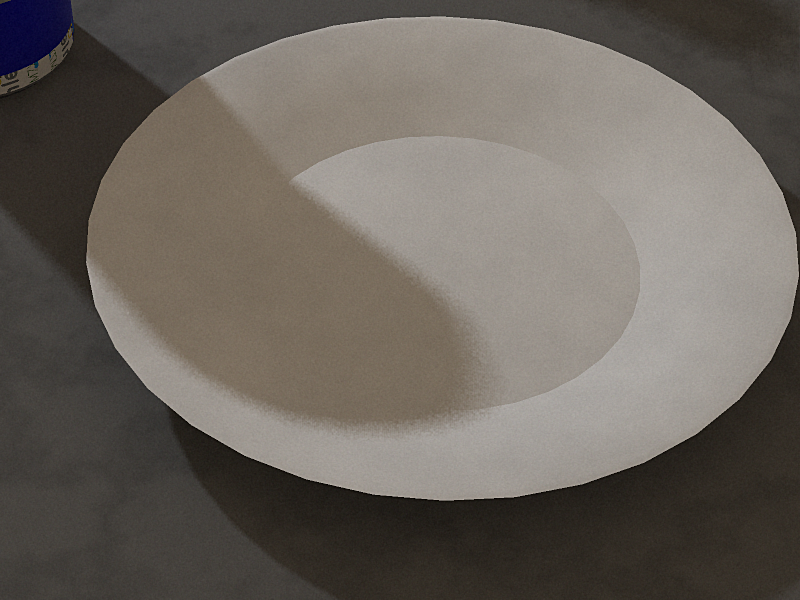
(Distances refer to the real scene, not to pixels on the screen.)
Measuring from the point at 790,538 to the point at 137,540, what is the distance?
18.9 cm

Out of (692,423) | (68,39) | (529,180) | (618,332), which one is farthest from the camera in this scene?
(68,39)

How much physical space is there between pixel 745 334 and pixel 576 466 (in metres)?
0.078

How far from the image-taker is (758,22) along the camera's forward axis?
0.737 m

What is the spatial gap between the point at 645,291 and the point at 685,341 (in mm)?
31

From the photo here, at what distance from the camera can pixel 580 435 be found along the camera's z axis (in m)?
0.567

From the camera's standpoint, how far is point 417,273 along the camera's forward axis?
0.629 m

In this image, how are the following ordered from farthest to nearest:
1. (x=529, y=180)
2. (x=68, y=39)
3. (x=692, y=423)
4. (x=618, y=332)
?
(x=68, y=39) → (x=529, y=180) → (x=618, y=332) → (x=692, y=423)

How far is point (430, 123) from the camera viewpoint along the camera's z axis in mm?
681

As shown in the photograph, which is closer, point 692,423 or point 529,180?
point 692,423

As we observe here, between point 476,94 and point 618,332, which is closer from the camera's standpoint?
point 618,332

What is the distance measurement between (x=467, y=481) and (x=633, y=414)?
0.059m

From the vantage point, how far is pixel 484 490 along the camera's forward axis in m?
0.542

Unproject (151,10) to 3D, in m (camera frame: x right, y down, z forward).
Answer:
(-0.095, -0.111, 0.737)

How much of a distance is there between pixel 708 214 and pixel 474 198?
79 mm

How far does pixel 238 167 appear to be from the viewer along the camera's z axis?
2.157 ft

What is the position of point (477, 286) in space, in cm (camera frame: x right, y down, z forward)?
(2.5, -0.4, 62.5)

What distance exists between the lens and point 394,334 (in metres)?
0.609

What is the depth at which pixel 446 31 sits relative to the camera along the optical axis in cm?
69.8

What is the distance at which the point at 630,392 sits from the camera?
58.3 centimetres

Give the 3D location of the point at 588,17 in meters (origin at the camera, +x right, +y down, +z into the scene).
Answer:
(0.072, -0.108, 0.738)

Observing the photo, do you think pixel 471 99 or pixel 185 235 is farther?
pixel 471 99

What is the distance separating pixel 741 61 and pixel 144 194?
0.235 metres
